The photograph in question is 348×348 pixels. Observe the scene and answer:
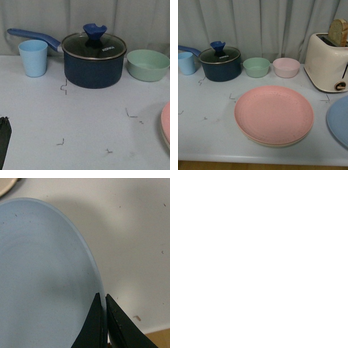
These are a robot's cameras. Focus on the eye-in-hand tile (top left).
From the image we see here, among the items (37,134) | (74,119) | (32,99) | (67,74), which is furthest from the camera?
(67,74)

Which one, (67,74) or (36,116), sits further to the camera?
(67,74)

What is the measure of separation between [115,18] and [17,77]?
320mm

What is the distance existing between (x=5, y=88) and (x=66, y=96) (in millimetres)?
162

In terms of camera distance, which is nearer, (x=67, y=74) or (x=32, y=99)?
(x=32, y=99)

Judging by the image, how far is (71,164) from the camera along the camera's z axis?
1.286ft

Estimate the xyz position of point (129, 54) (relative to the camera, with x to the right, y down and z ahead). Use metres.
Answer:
(0.131, -0.091, 0.663)

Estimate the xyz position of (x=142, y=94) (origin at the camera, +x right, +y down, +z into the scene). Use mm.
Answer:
(143, 24, 567)

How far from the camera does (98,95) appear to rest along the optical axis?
0.56 metres

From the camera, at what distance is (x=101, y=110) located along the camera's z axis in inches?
20.14

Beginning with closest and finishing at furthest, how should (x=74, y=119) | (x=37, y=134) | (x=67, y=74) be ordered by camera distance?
(x=37, y=134) → (x=74, y=119) → (x=67, y=74)

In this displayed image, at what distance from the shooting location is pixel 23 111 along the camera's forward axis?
50.1 cm

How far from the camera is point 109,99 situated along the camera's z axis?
54.6cm

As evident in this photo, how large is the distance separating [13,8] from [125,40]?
0.34 meters

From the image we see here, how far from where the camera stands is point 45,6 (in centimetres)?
60.2

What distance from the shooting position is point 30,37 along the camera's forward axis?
2.070 ft

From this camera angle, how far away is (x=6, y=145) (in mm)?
98

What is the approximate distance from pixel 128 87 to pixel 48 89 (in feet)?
0.69

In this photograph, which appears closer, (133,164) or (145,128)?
(133,164)

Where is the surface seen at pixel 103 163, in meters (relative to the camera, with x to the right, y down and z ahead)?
(0.032, 0.134, 0.397)

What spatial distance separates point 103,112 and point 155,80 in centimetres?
19.8

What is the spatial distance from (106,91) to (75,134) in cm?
16.7

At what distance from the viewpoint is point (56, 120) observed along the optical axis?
480 millimetres
